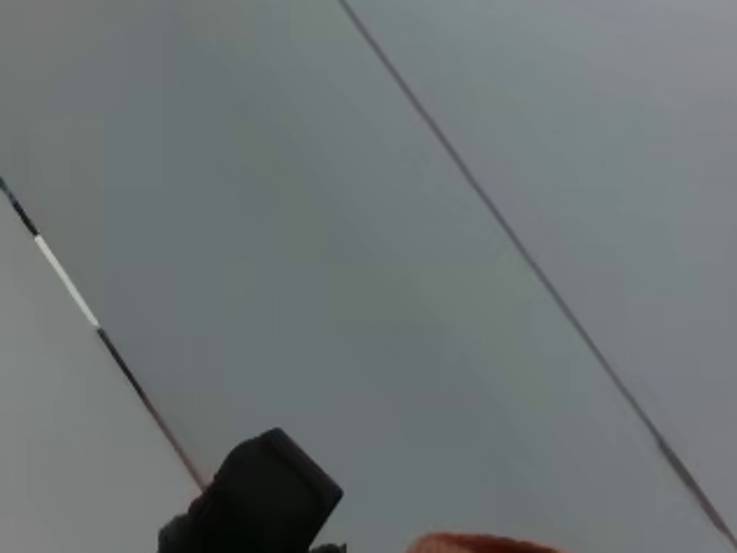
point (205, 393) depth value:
36.3 in
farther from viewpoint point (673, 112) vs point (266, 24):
point (266, 24)
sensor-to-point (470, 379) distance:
28.8 in
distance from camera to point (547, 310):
26.4 in
